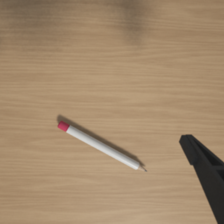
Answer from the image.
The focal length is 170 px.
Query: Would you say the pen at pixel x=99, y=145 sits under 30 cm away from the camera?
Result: yes
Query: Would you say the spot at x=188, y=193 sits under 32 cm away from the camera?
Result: yes
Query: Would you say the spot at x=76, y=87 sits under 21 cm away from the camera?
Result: yes
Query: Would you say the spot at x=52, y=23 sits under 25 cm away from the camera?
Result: yes
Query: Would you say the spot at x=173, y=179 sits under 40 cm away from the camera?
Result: yes
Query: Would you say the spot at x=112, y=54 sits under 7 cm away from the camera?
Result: no
